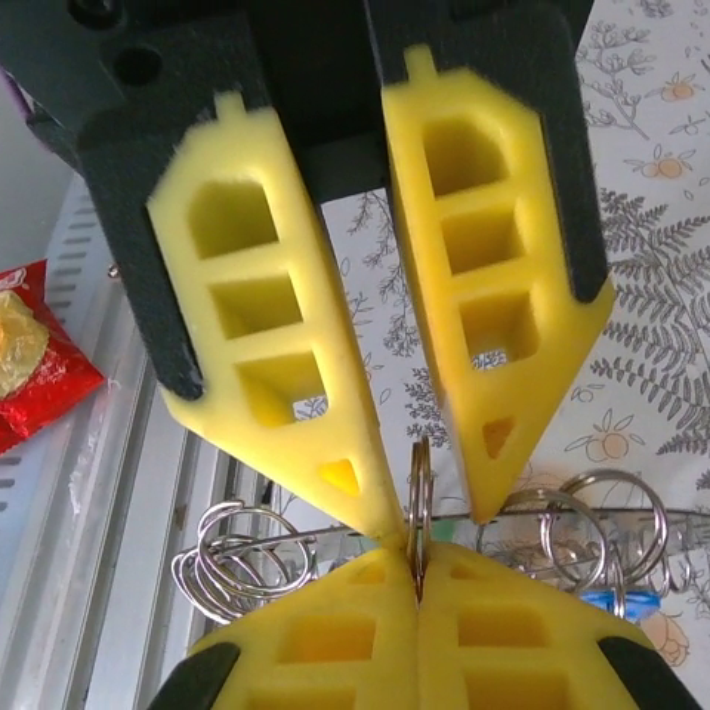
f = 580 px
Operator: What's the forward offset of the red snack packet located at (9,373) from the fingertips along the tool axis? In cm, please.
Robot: Around 17 centimeters
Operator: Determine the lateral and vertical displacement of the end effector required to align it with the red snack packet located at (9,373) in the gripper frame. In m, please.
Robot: Left by 0.18 meters, down by 0.05 meters
